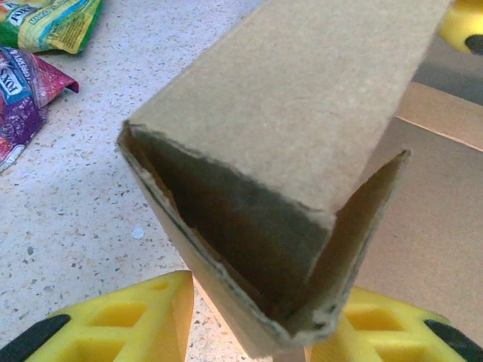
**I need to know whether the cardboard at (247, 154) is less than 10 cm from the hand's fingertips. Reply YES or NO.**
YES

